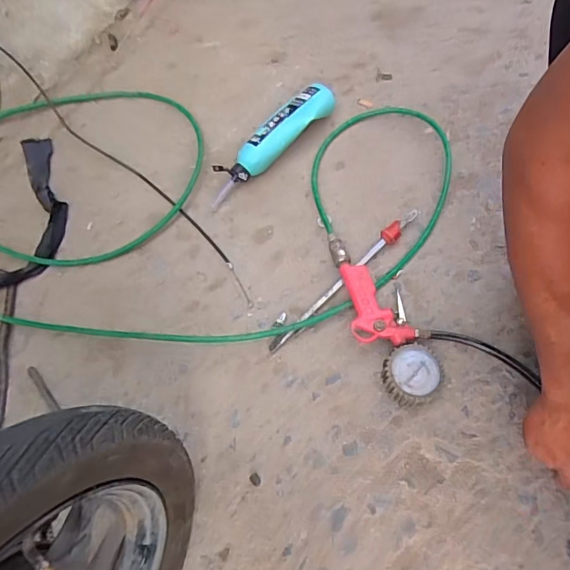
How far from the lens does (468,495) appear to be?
1.610ft

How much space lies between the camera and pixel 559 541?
0.456 m

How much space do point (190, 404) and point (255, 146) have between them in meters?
0.375

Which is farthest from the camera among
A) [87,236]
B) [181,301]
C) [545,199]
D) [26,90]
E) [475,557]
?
[26,90]

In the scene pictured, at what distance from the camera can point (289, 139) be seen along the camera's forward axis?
2.279 ft

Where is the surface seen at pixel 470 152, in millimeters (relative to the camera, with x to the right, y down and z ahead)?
(282, -202, 673)

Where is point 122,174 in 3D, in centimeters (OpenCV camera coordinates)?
(-25.7, -17.7, 77.0)

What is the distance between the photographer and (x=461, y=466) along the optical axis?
1.653ft

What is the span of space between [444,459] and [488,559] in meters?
0.105

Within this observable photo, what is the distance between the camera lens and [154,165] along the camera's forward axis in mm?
759

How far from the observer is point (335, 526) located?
1.645 ft

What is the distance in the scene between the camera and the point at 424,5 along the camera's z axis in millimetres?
828

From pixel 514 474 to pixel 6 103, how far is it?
0.966 m

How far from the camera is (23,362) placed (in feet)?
2.136

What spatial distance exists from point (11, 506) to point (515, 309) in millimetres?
541

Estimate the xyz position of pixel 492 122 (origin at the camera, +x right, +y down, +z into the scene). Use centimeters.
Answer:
(32.8, -25.6, 69.5)

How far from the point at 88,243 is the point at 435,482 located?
22.78 inches

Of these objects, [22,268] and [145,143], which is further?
[145,143]

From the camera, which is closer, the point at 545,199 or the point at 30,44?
the point at 545,199

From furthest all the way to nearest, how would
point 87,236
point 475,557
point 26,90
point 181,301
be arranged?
point 26,90
point 87,236
point 181,301
point 475,557

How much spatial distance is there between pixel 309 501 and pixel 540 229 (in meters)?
0.381

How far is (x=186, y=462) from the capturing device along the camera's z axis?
454 mm

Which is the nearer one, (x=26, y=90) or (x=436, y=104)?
(x=436, y=104)
